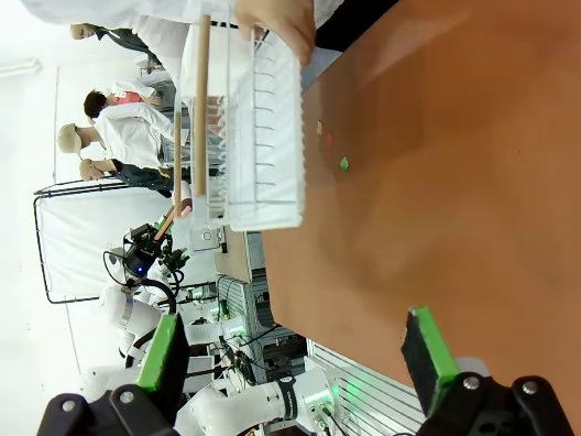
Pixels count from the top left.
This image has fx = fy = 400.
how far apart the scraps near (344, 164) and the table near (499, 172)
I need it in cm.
About 38.4 cm.
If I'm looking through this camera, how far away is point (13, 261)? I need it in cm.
About 265.9 cm.
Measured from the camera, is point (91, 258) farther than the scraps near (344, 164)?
Yes.
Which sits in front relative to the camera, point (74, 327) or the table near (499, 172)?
The table near (499, 172).
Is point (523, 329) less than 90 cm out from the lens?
Yes.
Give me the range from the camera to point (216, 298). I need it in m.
About 2.757 m.
